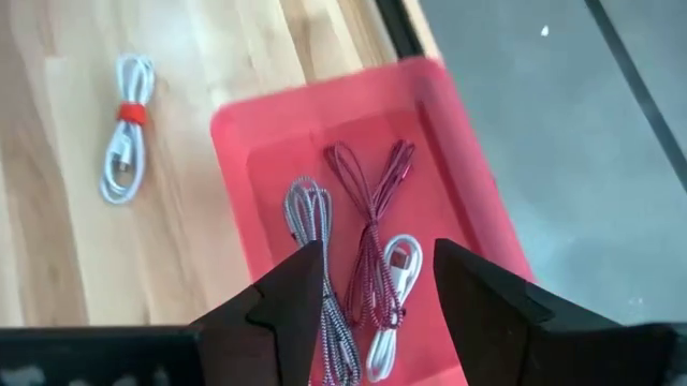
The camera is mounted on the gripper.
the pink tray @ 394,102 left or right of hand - right
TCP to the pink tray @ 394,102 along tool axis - 0.248 metres
